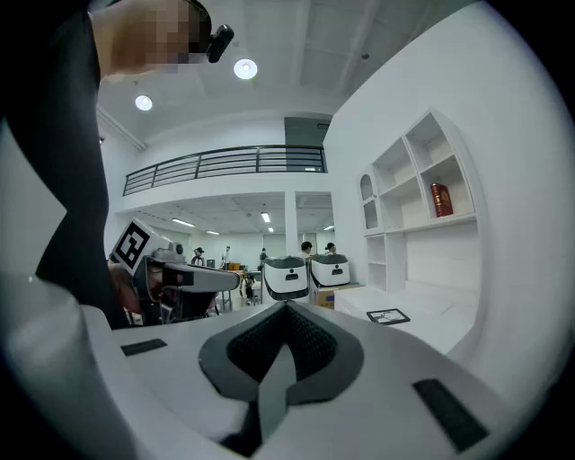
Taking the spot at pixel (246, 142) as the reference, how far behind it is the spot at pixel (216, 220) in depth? Around 1.56 m
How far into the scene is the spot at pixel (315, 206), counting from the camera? Around 3.83 m
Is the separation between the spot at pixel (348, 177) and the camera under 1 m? No
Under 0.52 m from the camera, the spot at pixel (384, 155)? No
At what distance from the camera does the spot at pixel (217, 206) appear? Around 3.56 m
